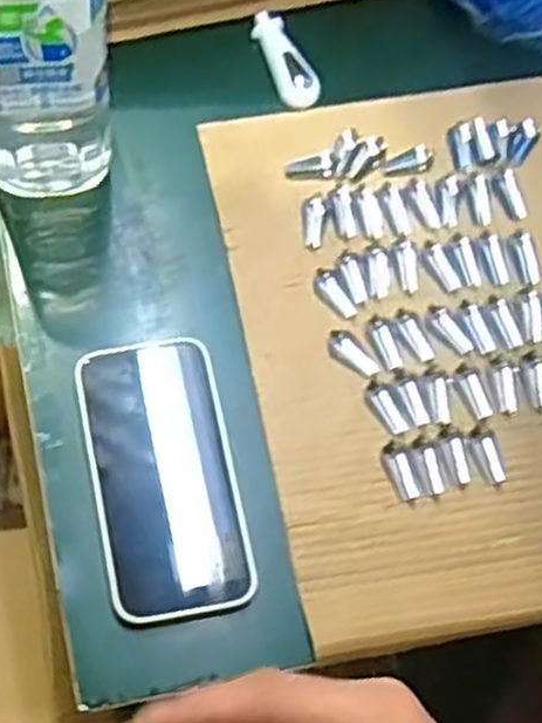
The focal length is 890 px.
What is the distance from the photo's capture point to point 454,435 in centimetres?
54.1

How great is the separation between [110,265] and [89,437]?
0.123 m

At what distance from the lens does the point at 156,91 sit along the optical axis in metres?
0.626

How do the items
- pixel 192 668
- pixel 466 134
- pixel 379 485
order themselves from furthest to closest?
pixel 466 134
pixel 379 485
pixel 192 668

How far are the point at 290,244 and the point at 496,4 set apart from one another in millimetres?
219

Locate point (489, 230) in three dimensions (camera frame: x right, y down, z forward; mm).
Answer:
(137, -80, 604)

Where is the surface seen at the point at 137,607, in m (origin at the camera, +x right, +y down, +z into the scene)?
(-0.073, 0.135, 0.471)

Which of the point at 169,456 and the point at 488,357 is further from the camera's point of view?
the point at 488,357

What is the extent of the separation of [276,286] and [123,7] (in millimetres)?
215

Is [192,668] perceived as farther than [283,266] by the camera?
No

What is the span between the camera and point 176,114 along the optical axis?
622 mm

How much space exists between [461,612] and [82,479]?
227 mm

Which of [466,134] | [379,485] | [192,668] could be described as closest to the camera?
[192,668]

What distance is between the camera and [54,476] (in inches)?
19.69

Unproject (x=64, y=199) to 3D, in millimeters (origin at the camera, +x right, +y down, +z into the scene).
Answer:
(-134, -104, 585)

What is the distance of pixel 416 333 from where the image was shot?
56.6 centimetres

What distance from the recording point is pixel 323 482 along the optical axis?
1.709ft

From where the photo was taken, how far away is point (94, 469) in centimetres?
49.9

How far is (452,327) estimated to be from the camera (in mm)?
571

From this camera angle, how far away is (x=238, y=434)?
0.523 m

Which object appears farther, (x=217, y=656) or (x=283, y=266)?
(x=283, y=266)

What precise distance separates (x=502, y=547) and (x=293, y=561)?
122mm

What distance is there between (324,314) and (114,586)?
0.212 m
